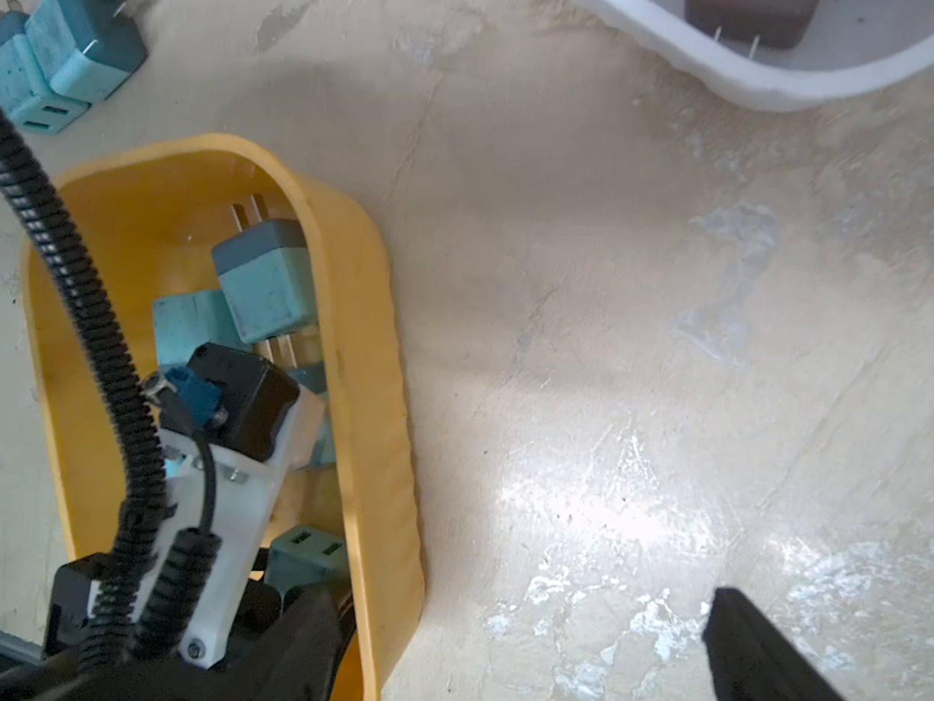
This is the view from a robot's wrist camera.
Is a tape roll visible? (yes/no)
No
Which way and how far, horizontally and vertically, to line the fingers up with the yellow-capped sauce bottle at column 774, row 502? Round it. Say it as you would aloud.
No yellow-capped sauce bottle visible
How far must I push the gripper forward so the fingertips line up with the smooth white tub at column 787, row 92? Round it. Say it as you would aloud.
Eight centimetres
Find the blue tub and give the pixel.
No blue tub in this image
